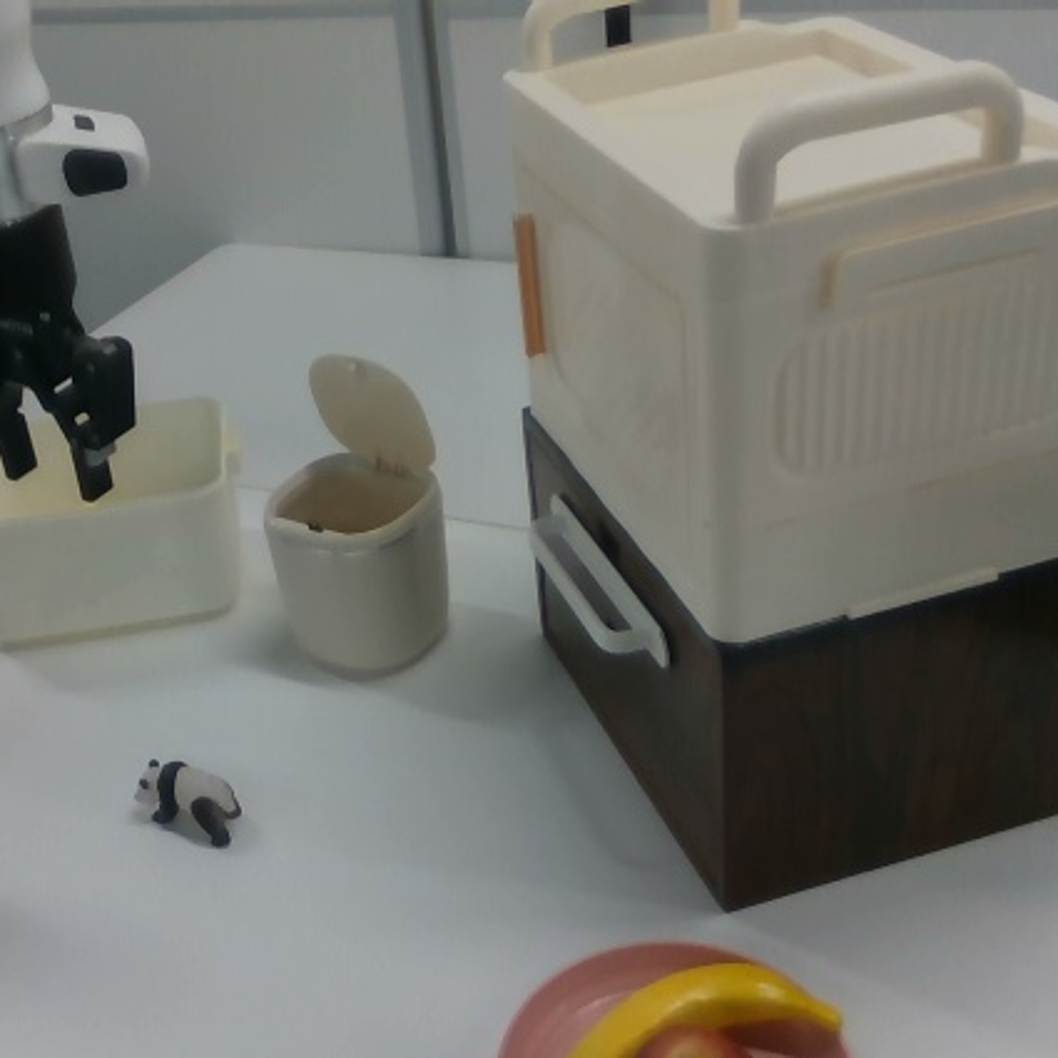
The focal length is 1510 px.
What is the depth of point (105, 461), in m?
0.88
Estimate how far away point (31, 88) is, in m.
0.76
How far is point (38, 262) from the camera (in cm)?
79.9
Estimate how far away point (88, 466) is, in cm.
87.3
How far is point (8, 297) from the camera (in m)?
0.80
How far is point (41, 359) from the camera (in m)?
0.84
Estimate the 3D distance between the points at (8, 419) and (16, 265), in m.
0.13
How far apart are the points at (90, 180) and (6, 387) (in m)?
0.15
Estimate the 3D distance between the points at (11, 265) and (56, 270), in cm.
2.7
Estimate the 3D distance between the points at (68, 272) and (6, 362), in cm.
6.9
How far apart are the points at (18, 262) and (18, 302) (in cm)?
2.2
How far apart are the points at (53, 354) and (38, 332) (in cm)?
1.4
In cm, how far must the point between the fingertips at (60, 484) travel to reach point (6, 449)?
3.8
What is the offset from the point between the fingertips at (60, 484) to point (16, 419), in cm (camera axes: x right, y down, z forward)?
-2.6, -3.9, -0.3
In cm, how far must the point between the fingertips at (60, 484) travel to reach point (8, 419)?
4.9
